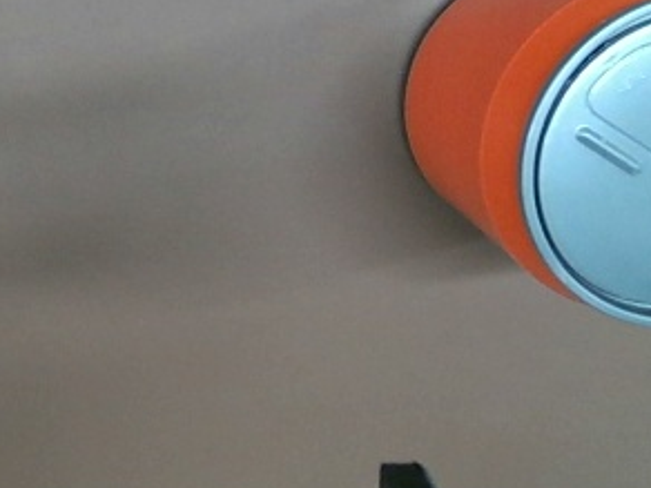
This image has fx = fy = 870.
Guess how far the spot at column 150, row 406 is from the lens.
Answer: 66.4 centimetres
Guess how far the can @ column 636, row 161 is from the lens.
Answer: 43.2 centimetres
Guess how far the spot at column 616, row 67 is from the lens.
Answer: 41.5 centimetres
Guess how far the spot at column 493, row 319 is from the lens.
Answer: 67.8 centimetres
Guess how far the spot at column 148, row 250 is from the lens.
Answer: 62.3 centimetres
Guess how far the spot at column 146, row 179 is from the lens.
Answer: 60.6 centimetres
